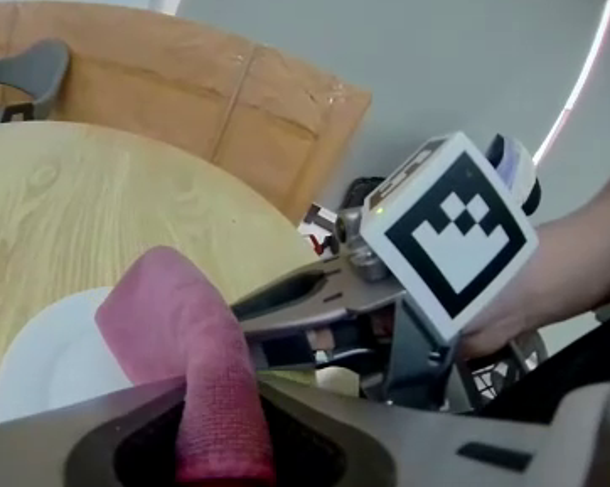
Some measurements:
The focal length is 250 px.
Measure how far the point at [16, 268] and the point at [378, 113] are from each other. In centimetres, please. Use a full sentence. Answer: The point at [16, 268] and the point at [378, 113] sit about 121.2 centimetres from each other.
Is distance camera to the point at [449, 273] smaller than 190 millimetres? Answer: Yes
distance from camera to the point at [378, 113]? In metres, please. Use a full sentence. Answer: The point at [378, 113] appears at a camera distance of 1.041 metres.
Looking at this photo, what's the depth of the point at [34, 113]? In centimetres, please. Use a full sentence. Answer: From where the picture was taken, the point at [34, 113] is about 51.5 centimetres away.
